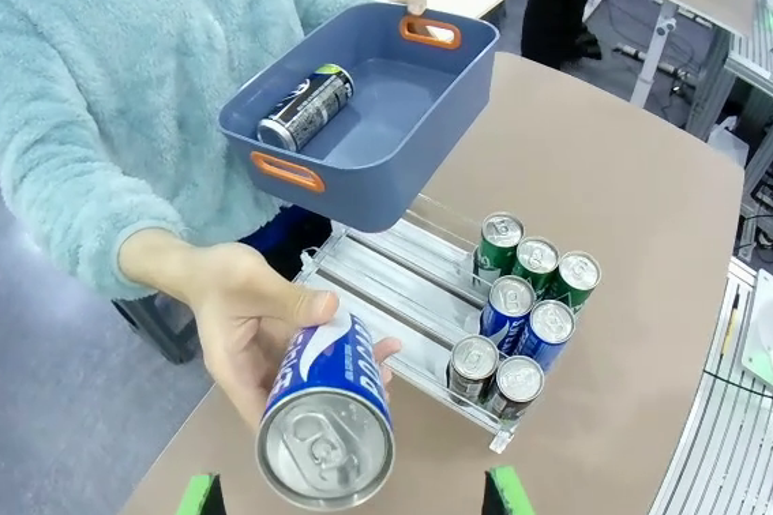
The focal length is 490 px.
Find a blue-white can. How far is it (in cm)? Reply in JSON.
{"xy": [511, 294], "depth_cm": 52.3}
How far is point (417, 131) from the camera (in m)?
0.391
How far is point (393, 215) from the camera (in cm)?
43.4
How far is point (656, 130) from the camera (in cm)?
78.8
